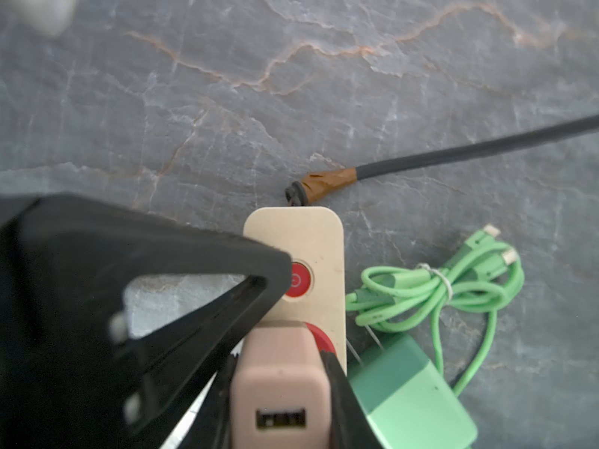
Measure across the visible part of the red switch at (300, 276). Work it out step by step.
Physical span ≈ 1.4 cm
Endpoints: (296, 297), (303, 264)
Span in pixels = √((303 − 296)² + (297 − 264)²) = 34 px
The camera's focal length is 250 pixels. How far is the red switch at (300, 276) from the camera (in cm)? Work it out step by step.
Distance from the camera = focal length × physical span / span in pixels = 250 × 1.4 / 34 = 10.3 cm
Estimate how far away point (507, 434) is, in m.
0.14
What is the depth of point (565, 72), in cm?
15.5
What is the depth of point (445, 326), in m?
0.14
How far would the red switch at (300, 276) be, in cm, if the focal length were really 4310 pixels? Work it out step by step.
Distance from the camera = focal length × physical span / span in pixels = 4310 × 1.4 / 34 = 177.5 cm
